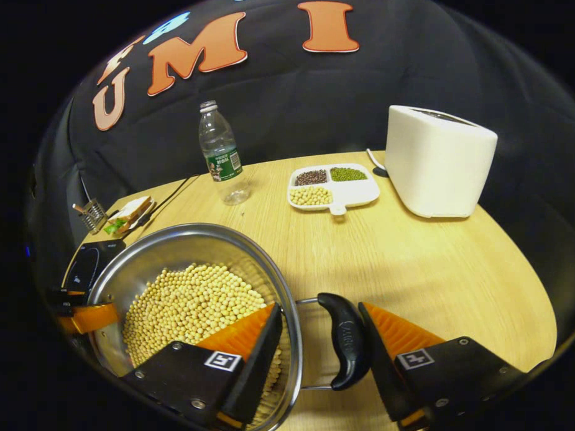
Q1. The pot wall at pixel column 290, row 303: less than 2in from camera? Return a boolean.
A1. False

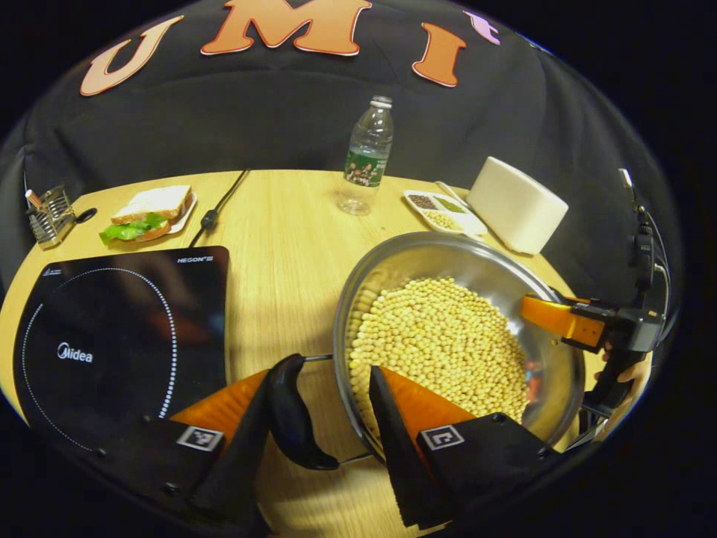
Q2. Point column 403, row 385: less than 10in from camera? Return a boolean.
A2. True

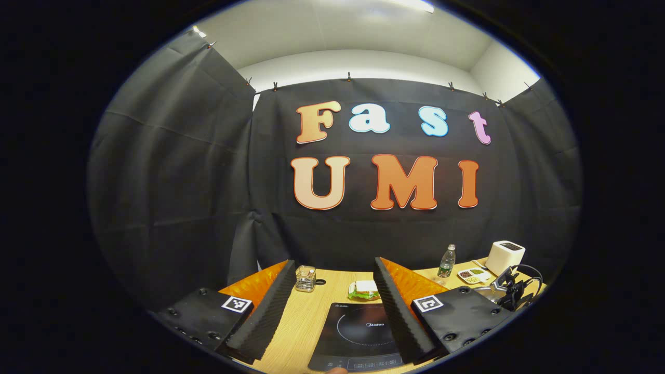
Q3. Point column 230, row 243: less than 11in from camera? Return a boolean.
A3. False

